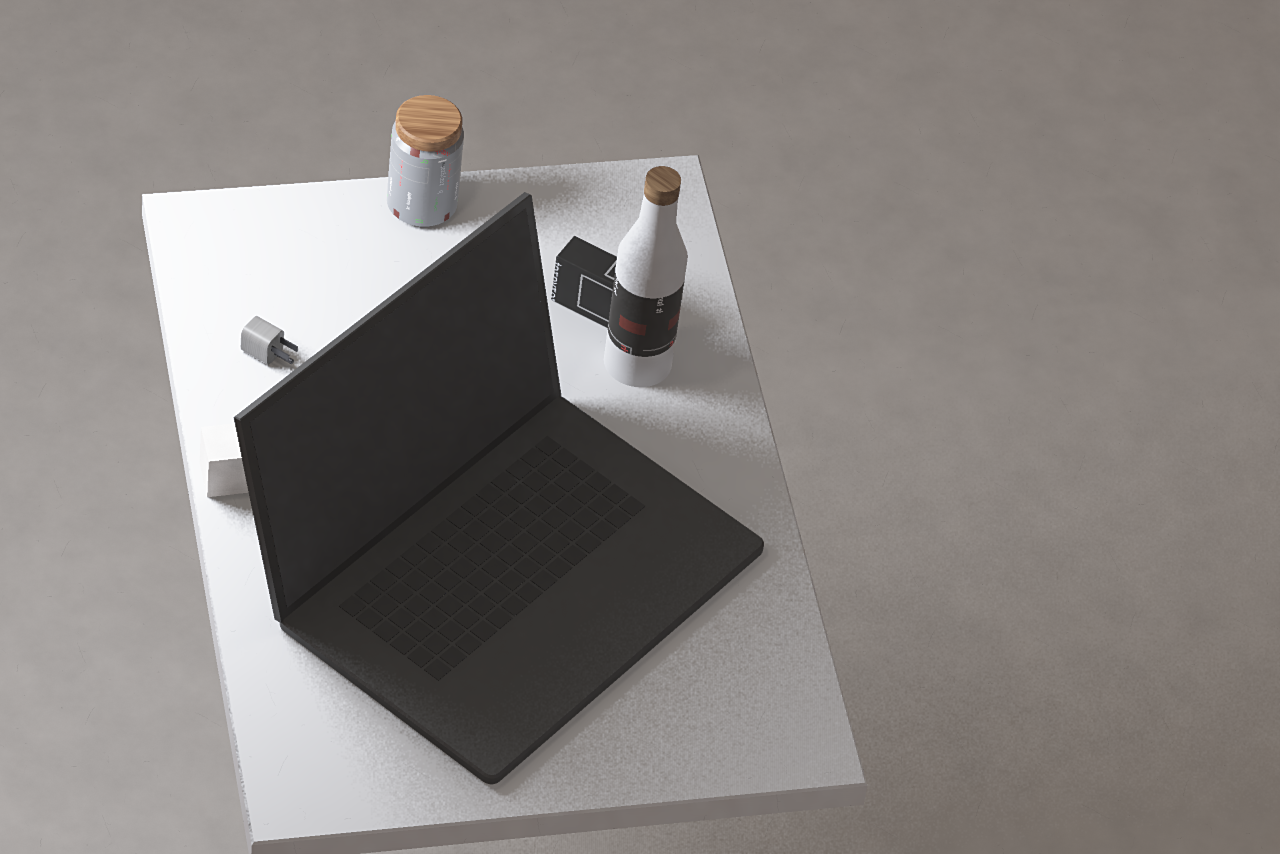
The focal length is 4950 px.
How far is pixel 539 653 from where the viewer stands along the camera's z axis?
161.05 inches

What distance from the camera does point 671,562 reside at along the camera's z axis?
416.8 centimetres

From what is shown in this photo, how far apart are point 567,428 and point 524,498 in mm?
90

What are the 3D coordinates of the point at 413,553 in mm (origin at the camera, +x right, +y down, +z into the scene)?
(-190, 106, 4147)

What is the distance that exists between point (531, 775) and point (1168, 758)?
55.23 inches

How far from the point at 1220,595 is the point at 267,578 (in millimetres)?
1652

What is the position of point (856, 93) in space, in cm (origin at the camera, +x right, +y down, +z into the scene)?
(25.7, -39.6, 587.6)

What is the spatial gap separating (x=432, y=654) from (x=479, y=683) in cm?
4.8

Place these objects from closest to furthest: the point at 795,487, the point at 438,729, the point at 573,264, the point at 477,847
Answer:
1. the point at 438,729
2. the point at 573,264
3. the point at 477,847
4. the point at 795,487

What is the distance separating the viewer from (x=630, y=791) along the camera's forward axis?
4.021 metres

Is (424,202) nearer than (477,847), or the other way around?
(424,202)

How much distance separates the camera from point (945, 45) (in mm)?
5944

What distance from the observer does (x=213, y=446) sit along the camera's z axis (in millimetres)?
4158

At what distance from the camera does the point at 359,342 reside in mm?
4034

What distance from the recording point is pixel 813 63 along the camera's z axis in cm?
590.2

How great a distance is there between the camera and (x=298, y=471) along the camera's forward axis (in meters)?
4.033

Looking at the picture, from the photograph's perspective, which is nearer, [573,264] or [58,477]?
[573,264]
